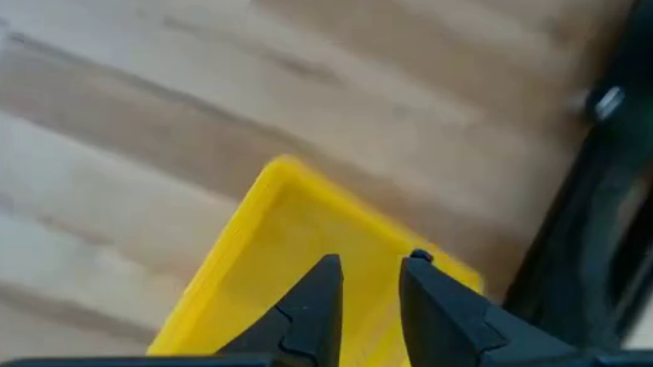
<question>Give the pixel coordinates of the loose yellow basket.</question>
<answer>(289, 262)</answer>
